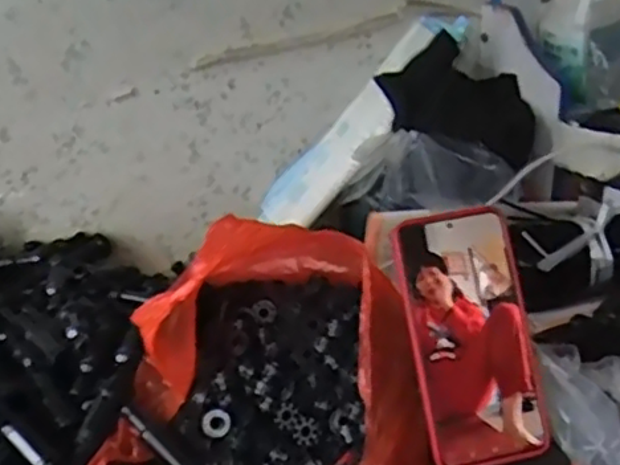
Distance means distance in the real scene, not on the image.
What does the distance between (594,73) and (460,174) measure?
0.834 feet

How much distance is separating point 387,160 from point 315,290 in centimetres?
22.0

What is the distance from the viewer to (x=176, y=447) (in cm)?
51.4

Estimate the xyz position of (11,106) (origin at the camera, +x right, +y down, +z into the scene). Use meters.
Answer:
(-0.259, -0.109, 0.653)

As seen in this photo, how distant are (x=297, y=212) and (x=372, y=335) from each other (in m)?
0.301

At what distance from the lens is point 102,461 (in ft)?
1.600

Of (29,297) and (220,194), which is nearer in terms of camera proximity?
(29,297)

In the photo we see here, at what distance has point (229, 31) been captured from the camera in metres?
0.741

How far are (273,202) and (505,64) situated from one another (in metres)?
0.342

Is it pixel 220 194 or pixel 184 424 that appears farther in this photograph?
pixel 220 194

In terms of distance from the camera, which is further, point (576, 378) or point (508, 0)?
point (508, 0)

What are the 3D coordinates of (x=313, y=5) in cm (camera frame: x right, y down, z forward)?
(0.3, -23.7, 77.5)

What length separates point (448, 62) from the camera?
2.713ft

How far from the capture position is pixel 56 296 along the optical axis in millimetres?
620

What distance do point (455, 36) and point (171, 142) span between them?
0.332 metres

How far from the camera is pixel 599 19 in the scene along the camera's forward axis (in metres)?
0.882

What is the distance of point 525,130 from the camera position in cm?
86.1

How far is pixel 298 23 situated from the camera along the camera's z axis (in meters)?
0.771

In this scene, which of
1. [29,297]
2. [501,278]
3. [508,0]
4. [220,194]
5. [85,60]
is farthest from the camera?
[508,0]

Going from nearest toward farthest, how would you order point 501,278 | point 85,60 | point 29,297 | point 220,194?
point 501,278
point 29,297
point 85,60
point 220,194

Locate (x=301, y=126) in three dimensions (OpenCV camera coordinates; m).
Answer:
(-0.009, -0.117, 0.824)

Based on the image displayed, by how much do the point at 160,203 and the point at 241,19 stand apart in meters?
0.204

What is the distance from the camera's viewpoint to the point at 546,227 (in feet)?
2.468
